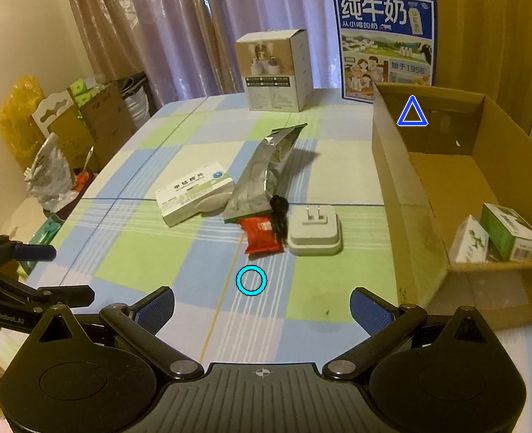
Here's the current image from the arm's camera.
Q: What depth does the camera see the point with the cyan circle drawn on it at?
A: 0.305 m
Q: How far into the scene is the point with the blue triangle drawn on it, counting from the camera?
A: 0.362 m
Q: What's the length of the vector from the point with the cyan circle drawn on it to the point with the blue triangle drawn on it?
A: 0.354 m
